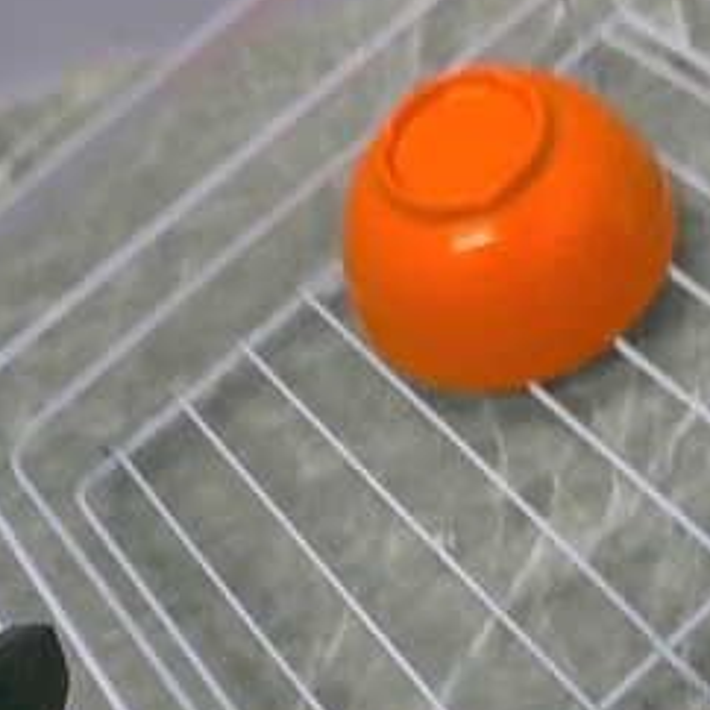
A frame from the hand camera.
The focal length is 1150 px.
**Question:** What's the grasp width for the orange bowl, in cm?
**Answer:** 10

**Question:** What distance separates the orange bowl from the camera, in cm?
**Answer:** 34

